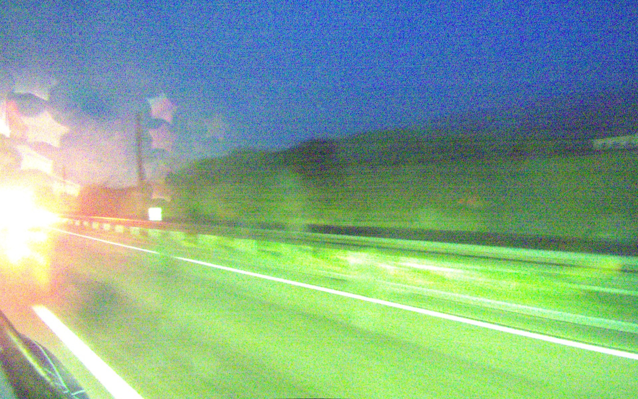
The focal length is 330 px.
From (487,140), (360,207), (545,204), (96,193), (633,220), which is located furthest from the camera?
(96,193)

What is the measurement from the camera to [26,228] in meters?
17.5

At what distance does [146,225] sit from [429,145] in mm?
11369

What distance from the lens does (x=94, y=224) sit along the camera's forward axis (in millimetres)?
21436

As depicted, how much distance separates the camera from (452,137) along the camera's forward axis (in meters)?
6.48

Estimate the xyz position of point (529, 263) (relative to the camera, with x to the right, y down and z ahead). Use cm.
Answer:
(312, 92, 479)

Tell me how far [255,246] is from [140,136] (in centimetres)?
2253

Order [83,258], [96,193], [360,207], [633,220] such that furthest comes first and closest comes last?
[96,193] → [83,258] → [360,207] → [633,220]

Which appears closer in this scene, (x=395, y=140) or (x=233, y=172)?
(x=395, y=140)

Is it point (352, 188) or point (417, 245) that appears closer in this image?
point (417, 245)

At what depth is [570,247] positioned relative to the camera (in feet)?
17.1

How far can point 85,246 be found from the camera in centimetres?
1172

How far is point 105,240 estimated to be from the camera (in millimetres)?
14370

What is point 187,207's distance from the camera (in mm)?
13214

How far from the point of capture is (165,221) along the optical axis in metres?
14.6

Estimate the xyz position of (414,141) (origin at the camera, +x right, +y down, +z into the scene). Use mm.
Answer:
(2117, -1159, 6952)

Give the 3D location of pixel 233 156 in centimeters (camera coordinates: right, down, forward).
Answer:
(-261, -131, 1076)

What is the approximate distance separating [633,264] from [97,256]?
1171 cm

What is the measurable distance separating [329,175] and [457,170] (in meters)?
3.07

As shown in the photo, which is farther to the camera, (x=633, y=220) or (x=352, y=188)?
(x=352, y=188)

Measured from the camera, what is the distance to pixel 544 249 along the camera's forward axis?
4621 millimetres

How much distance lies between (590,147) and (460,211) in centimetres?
215

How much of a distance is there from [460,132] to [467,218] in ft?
5.33
